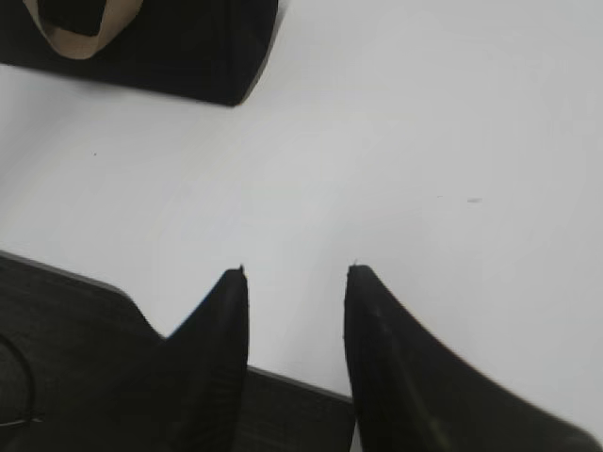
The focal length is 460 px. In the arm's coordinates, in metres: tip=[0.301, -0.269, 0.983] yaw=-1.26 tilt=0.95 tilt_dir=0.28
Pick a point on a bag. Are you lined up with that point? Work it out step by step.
Bag: pixel (76, 46)
Spot straight below the gripper: (279, 409)
Error right in the image ≈ -0.168 m
Error up in the image ≈ 0.268 m
Image right, in the arm's axes = (cos(yaw), sin(yaw)) = (cos(-1.26), sin(-1.26)) = (0.306, -0.952)
Image up, in the arm's axes = (-sin(yaw), cos(yaw)) = (0.952, 0.306)
Move = error right · image right + error up · image up = -0.168 · (0.306, -0.952) + 0.268 · (0.952, 0.306) = (0.204, 0.242) m
Goal = tip + move = (0.301, -0.269) + (0.204, 0.242) = (0.505, -0.027) m
Length of the move = √(0.204² + 0.242²) = 0.317 m
Lined up (within 0.02 m)? 0.317 ≥ 0.02, so no
